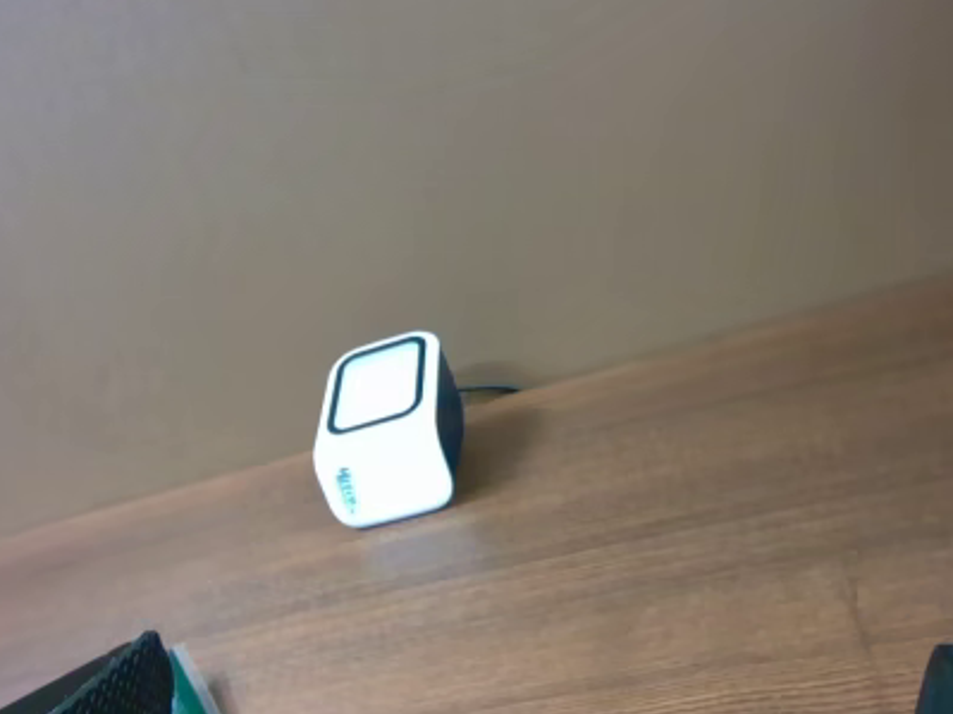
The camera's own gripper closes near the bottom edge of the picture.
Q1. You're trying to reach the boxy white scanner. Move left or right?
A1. left

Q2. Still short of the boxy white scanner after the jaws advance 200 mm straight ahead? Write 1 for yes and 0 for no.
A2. 1

